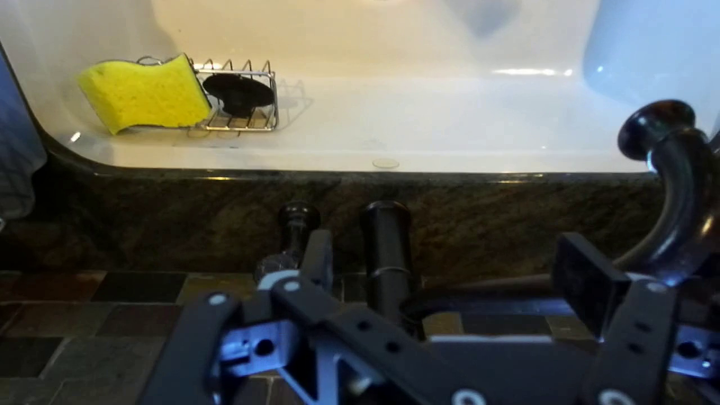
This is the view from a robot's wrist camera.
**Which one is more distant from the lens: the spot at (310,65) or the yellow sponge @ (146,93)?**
spot at (310,65)

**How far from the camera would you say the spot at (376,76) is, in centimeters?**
60.7

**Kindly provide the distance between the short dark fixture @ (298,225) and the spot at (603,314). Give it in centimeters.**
35.5

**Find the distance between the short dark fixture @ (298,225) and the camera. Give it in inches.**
17.8

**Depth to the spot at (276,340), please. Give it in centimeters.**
11.6

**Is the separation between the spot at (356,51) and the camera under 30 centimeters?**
No.

